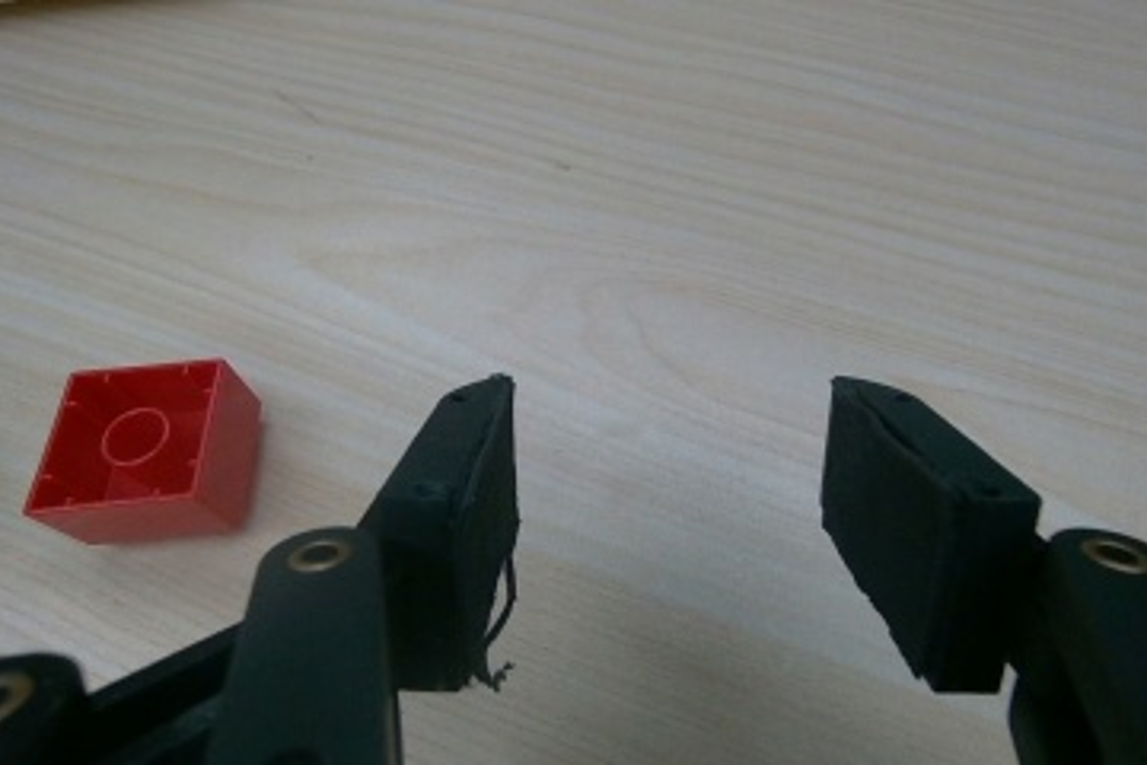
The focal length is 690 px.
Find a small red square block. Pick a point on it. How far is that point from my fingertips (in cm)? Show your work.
Where the fingertips would meet: pixel (665, 422), depth ≈ 11.2 cm
Small red square block: pixel (144, 476), depth ≈ 13.5 cm
Ahead = object depth - fingertip depth = 13.5 - 11.2 = 2.3 cm
Right of the fingertips ≈ -10.0 cm
Down from the fingertips ≈ 1.2 cm
Distance = sqrt(ahead^2 + right^2 + down^2) = sqrt(2.3^2 + (-10.0)^2 + 1.2^2) = 10.3 cm
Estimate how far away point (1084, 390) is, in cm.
16.9
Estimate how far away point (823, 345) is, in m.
0.175
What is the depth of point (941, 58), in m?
0.236
